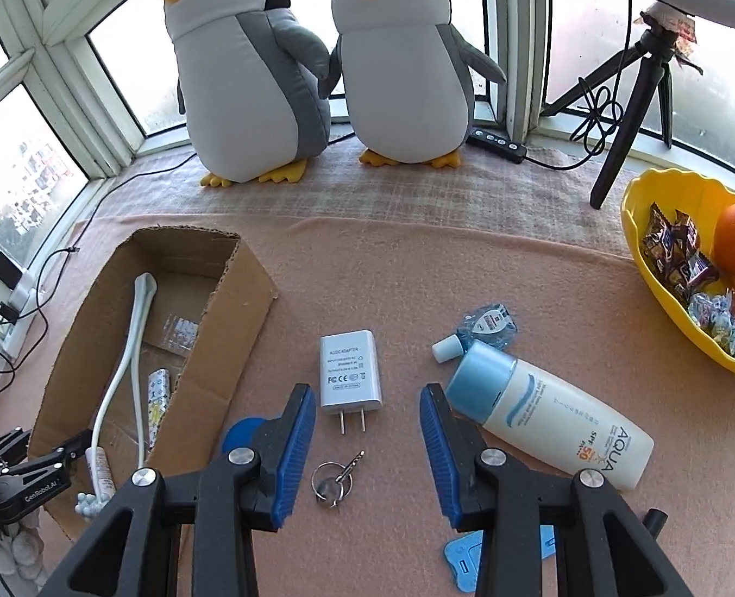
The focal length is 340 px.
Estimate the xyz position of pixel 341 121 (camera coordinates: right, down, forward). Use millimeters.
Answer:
(-33, -228, 390)

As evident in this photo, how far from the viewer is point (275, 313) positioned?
0.254 m

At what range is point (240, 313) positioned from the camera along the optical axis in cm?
21.4

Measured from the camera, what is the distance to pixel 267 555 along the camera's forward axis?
0.160 m

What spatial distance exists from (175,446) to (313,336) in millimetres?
123

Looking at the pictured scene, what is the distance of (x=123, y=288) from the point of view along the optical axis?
0.874ft

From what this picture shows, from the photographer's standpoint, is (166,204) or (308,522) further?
(166,204)

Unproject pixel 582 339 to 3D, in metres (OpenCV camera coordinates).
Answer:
(0.149, 0.027, 0.198)

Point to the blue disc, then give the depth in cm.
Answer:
(240, 432), 19.5 cm

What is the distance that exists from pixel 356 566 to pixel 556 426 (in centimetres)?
14.0

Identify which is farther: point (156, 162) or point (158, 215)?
point (156, 162)

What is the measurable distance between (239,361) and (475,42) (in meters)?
0.394

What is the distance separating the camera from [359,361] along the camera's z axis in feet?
0.649

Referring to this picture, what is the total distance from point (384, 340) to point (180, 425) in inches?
5.62

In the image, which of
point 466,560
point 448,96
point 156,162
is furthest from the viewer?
point 156,162

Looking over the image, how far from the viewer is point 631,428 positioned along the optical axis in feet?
0.463

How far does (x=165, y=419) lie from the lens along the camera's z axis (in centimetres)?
15.2

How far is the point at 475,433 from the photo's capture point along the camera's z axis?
0.284ft
